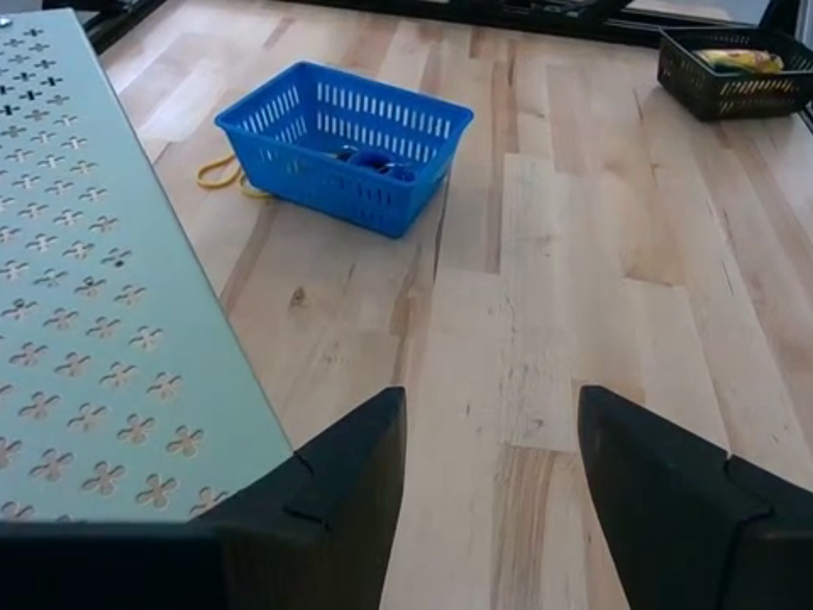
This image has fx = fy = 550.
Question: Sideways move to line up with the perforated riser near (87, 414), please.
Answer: left: 8.5 cm

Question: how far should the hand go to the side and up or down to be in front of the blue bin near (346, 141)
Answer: left: 9.4 cm; up: 3.2 cm

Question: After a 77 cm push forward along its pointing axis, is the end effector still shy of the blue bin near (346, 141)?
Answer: nope

